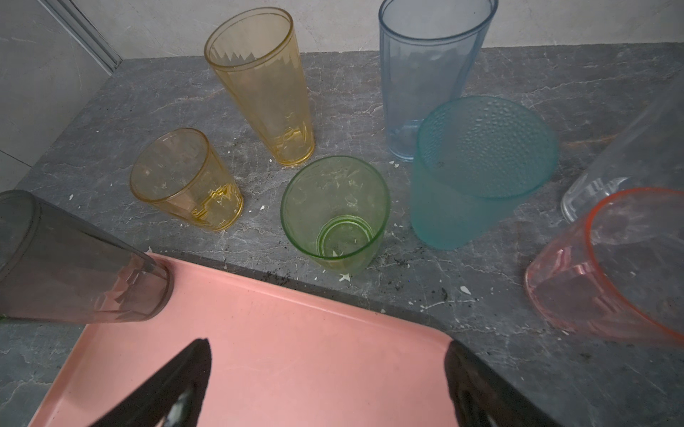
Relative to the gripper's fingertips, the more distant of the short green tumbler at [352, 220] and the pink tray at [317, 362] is the short green tumbler.
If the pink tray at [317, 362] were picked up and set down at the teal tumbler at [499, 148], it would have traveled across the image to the right.
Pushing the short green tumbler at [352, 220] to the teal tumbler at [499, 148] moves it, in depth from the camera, closer
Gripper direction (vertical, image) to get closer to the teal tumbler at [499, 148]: up.
